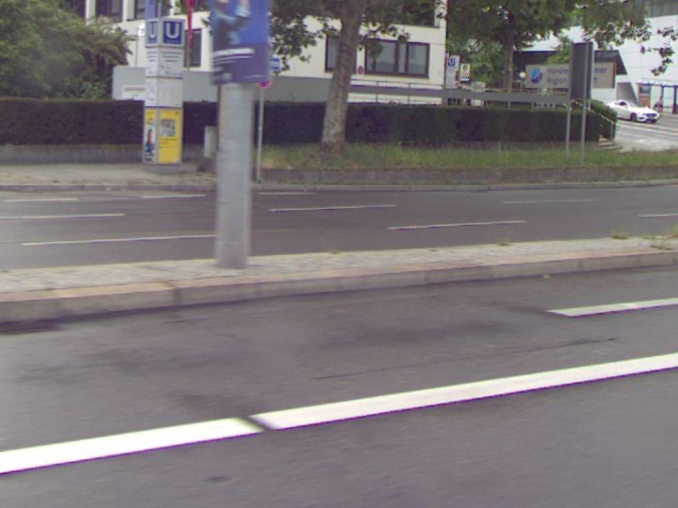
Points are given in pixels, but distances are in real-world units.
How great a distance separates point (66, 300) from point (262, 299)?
173 centimetres

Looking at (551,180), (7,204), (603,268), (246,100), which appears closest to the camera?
(246,100)

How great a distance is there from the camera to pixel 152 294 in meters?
8.12

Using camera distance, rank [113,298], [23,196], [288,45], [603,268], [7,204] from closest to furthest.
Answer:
1. [113,298]
2. [603,268]
3. [7,204]
4. [23,196]
5. [288,45]

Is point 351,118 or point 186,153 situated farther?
point 351,118

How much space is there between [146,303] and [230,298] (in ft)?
2.70

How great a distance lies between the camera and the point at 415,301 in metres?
8.95

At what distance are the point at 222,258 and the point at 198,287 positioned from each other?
0.95 metres

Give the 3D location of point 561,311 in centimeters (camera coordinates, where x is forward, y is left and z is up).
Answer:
(828, -172, -42)

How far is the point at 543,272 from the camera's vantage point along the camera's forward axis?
10.7m

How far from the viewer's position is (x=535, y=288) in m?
9.42

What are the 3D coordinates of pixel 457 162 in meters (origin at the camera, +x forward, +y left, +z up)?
(26.91, -3.06, 2.37)

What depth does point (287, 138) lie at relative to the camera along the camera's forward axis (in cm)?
3223

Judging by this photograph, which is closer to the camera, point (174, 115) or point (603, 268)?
point (603, 268)

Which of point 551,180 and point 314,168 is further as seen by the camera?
point 551,180

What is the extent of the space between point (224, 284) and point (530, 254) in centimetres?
378

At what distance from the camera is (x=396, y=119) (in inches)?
1376

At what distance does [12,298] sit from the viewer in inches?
285

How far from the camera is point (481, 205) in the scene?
19603 mm

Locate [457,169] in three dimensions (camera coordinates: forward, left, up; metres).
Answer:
(26.62, -3.04, 2.18)

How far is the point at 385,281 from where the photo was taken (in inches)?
374

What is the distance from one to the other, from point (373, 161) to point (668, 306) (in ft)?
55.9

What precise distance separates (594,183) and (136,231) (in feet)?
61.5
